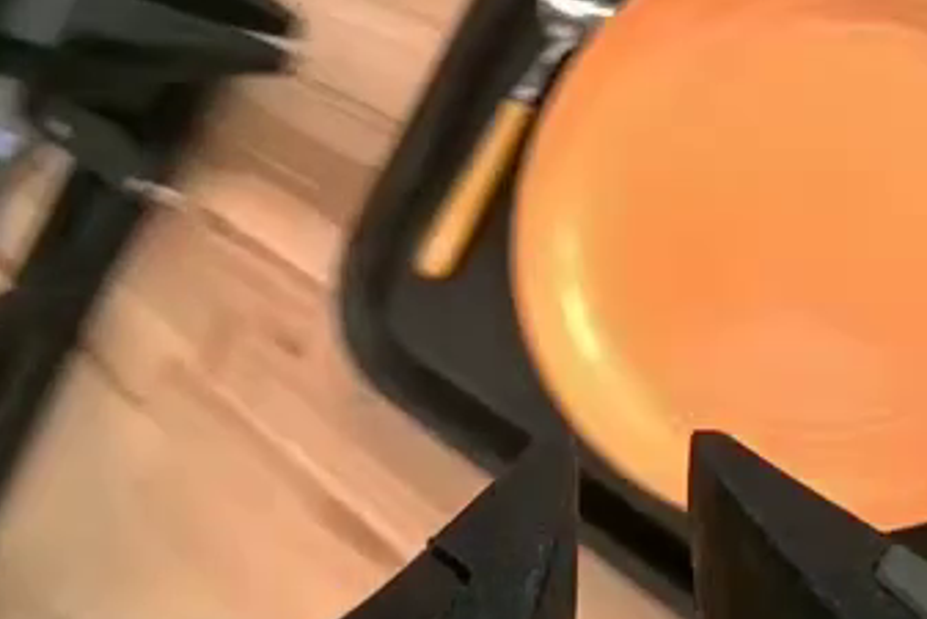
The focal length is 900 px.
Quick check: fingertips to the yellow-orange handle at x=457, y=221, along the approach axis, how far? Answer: Approx. 34.2 cm.
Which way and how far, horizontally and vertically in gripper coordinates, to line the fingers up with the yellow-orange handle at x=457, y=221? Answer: Aligning the claw with the yellow-orange handle at x=457, y=221 in the end effector's frame takes 6.1 cm left and 5.8 cm down.
